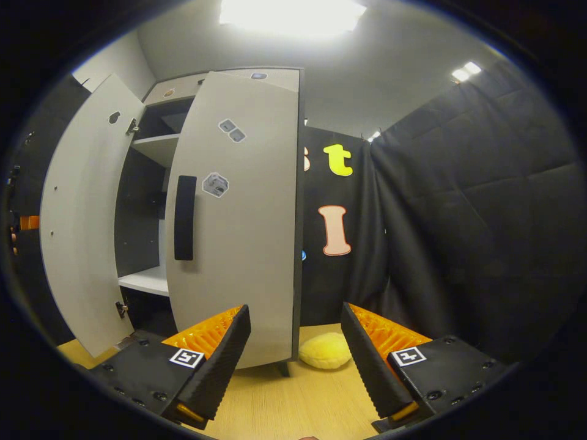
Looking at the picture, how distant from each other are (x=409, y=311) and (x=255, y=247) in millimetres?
930

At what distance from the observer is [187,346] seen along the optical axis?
0.241 feet

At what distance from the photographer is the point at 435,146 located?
670mm

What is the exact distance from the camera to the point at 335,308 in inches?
38.17

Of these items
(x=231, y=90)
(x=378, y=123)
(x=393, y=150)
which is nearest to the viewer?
(x=231, y=90)

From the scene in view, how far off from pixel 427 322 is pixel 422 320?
30 mm

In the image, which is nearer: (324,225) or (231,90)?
(231,90)

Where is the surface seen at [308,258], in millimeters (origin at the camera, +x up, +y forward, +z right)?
(-214, 926, 73)

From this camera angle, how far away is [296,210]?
392mm

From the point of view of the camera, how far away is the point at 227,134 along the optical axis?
0.335 metres

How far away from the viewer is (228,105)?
1.101 feet

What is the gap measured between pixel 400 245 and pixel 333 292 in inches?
18.20

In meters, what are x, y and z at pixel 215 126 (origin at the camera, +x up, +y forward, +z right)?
(0.213, 0.324, -0.155)

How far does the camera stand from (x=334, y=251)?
0.980 m

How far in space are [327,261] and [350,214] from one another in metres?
0.322

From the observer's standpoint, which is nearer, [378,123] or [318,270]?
[318,270]

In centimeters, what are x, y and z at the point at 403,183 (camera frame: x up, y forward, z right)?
(22.9, 90.9, 58.8)

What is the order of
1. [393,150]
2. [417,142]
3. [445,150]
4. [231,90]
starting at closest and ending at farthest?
[231,90] < [445,150] < [417,142] < [393,150]

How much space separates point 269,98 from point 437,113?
83.9cm

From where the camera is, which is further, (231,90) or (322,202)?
(322,202)

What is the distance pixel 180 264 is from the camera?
0.292m

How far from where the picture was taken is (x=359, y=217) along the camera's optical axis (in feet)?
3.520

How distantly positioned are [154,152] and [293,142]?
40.9 centimetres
